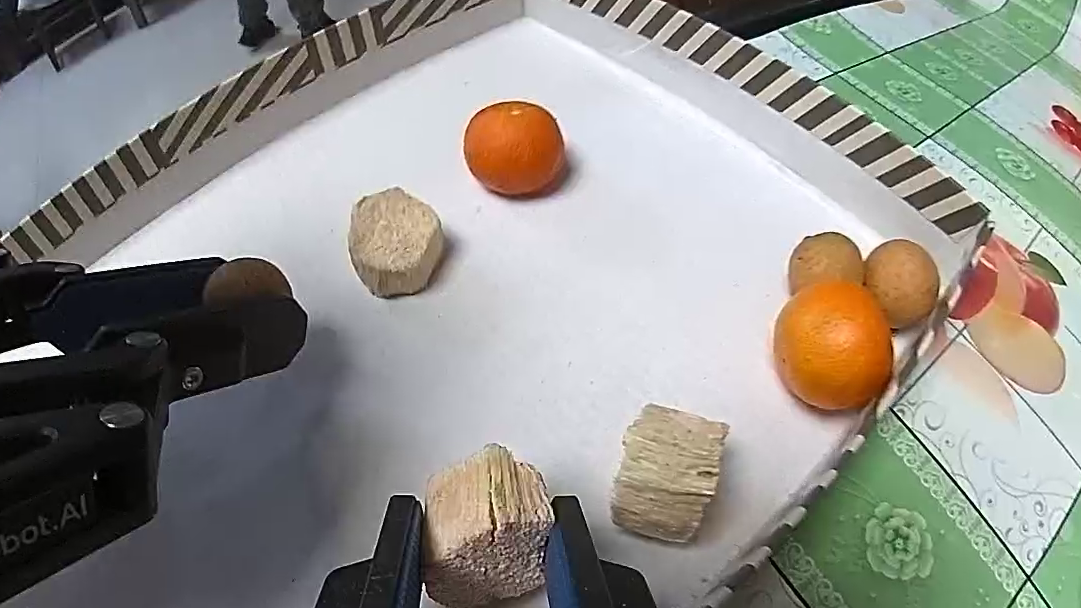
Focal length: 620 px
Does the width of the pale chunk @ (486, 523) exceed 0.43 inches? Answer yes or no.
Yes.
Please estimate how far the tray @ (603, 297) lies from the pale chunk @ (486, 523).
3.5 inches.
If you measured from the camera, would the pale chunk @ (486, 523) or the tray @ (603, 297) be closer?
The pale chunk.
